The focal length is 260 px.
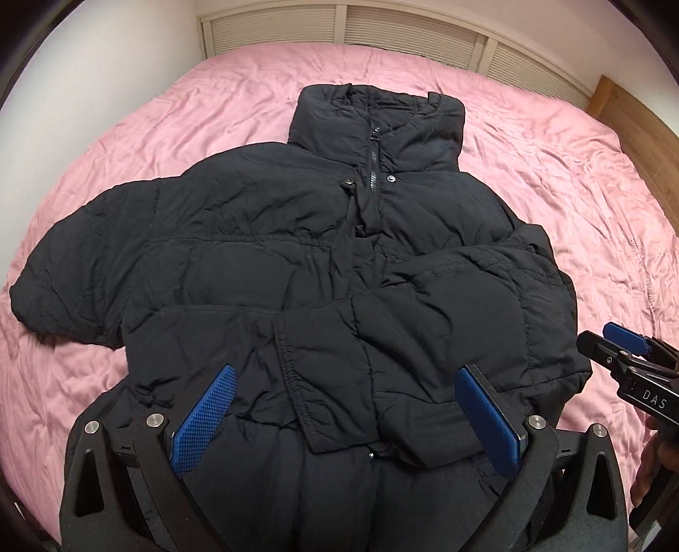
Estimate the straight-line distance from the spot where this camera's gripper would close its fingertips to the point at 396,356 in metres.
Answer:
0.074

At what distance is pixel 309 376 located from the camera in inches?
7.35

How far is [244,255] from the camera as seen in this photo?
0.790ft

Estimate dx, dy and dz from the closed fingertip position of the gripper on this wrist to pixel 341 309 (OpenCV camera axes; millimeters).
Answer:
(0, -18, 77)

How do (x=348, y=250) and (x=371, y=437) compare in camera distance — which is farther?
(x=348, y=250)

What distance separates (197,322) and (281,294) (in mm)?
79

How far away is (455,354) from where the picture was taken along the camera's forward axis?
0.599 feet

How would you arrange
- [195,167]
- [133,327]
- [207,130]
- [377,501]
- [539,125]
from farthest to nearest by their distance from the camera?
1. [539,125]
2. [207,130]
3. [195,167]
4. [133,327]
5. [377,501]

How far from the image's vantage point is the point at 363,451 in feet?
0.543

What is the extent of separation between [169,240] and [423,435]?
0.306m

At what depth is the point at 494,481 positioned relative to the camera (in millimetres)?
157

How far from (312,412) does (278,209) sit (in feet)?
0.666

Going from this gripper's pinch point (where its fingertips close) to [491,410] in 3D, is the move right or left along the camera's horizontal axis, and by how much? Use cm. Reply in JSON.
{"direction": "right", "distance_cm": 5.0}

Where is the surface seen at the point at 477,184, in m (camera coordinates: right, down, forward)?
(0.187, -0.145, 0.310)

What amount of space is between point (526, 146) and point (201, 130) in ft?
2.502

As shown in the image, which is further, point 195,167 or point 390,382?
point 195,167

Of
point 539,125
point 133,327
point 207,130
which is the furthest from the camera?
point 539,125

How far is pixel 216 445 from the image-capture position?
14.8 centimetres

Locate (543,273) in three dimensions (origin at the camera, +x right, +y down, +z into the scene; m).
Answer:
(0.216, -0.016, 0.221)

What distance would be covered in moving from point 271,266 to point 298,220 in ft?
0.197

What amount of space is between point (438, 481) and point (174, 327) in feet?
0.809

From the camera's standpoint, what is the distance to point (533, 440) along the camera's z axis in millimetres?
51

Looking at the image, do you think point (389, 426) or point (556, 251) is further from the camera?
point (556, 251)

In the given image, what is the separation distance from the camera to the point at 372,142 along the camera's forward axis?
0.318 m

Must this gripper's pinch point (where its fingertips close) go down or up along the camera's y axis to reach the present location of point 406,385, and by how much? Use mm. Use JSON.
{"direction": "down", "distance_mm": 36}

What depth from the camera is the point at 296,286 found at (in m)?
0.235

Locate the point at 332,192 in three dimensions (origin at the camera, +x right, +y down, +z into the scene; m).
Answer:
(-0.011, -0.108, 0.279)
